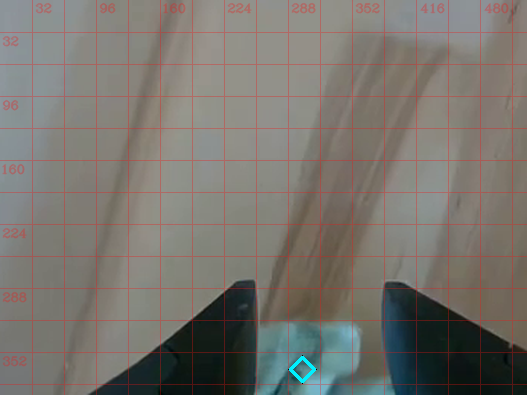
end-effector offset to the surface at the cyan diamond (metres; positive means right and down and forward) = [-0.003, 0.031, 0.017]
